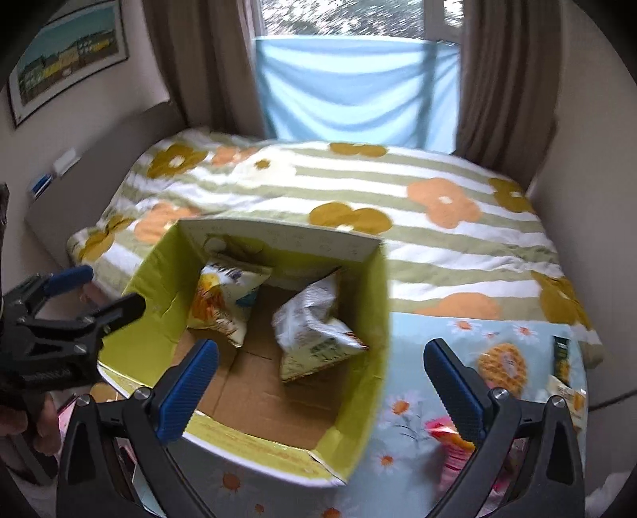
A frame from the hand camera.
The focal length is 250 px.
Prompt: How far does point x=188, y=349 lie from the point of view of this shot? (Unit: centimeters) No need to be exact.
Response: Approximately 33 cm.

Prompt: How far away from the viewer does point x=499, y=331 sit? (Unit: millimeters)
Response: Around 304 mm.

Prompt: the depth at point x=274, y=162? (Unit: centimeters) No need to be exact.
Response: Somewhere near 93 cm.

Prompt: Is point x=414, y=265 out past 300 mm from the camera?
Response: Yes.

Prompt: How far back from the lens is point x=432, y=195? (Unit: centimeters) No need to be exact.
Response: It's roughly 77 cm from the lens.

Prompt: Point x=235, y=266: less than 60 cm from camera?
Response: Yes.

